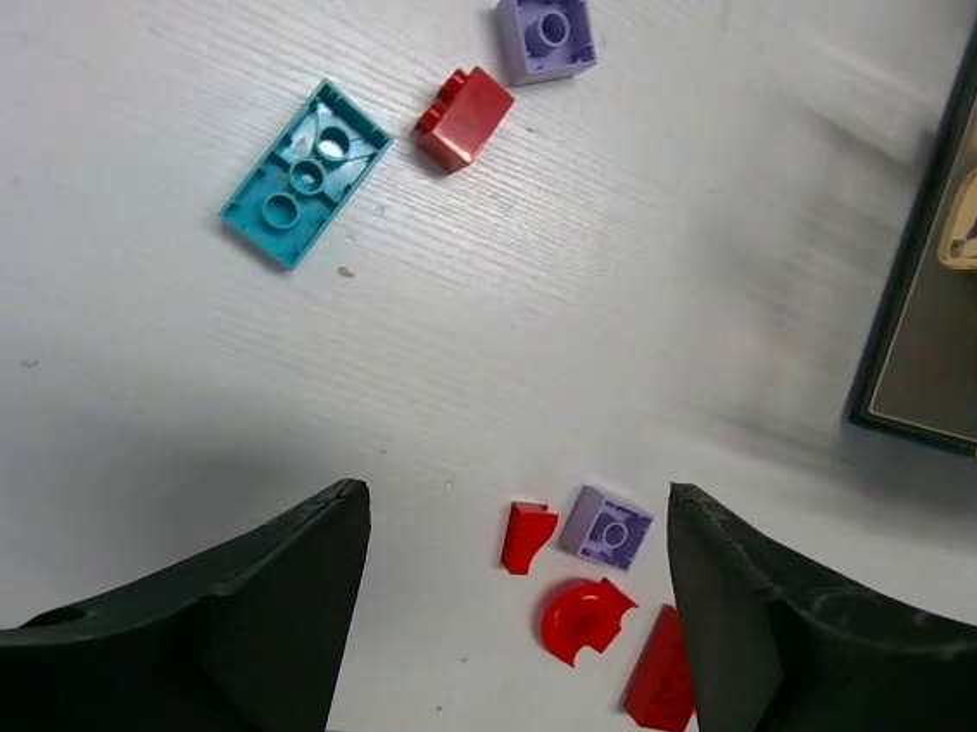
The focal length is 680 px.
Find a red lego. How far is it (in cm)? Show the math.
Pixel: (470, 107)
Endpoints: (433, 158), (491, 76)
Apparent size = sqrt((491 - 433)^2 + (158 - 76)^2) = 100 px
True size ≈ 3.9 cm
Distance from the camera = focal length * true size / apparent size = 680 * 3.9 / 100 = 26.5 cm
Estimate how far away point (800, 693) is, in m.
0.074
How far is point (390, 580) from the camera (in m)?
0.318
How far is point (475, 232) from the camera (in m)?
0.297
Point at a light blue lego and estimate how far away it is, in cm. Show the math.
Pixel: (328, 147)
Endpoints: (253, 244), (358, 110)
Apparent size = sqrt((358 - 253)^2 + (244 - 110)^2) = 170 px
True size ≈ 6.4 cm
Distance from the camera = focal length * true size / apparent size = 680 * 6.4 / 170 = 25.6 cm
